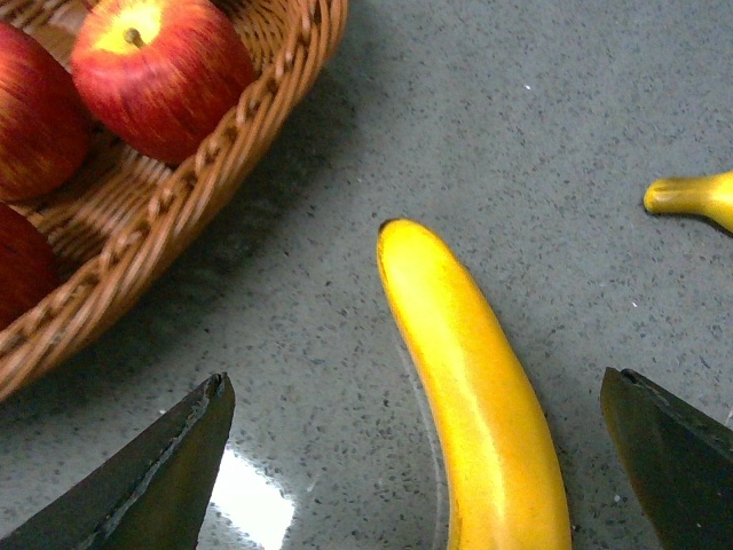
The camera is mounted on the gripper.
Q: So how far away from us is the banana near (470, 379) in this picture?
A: The depth is 15.5 cm.
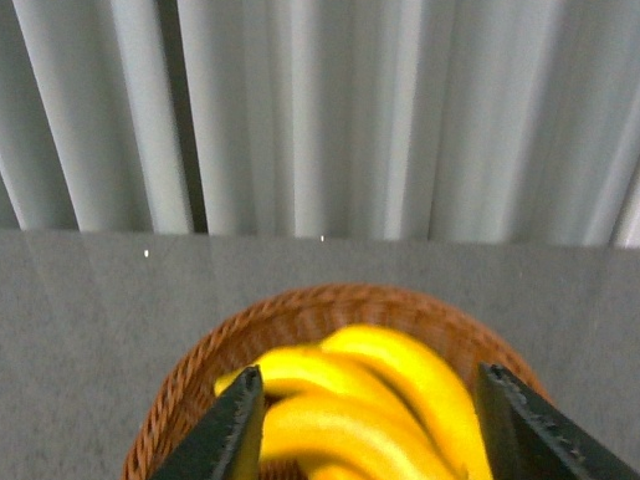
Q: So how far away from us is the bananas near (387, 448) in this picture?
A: The depth is 25.8 cm.
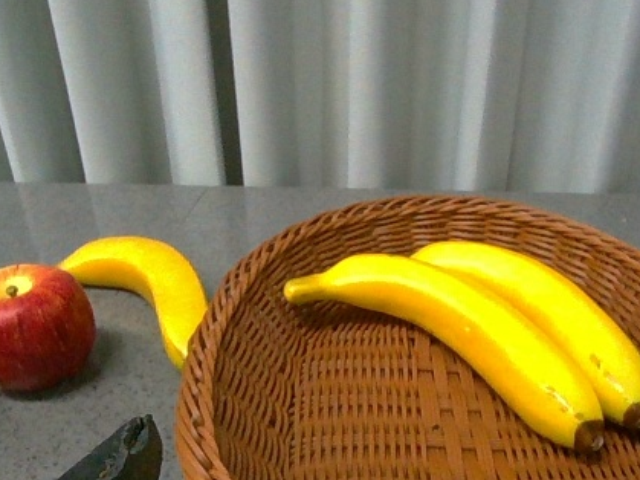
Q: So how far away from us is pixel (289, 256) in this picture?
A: The depth is 38.1 cm.
